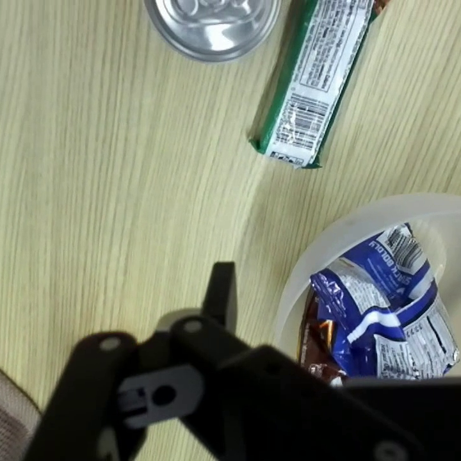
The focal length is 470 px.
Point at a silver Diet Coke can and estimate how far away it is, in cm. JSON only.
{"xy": [214, 29], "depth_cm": 18.7}
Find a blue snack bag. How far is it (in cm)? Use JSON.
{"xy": [374, 287], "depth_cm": 27.2}
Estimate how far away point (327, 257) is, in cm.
27.4
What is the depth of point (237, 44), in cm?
19.1
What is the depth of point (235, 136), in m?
0.32
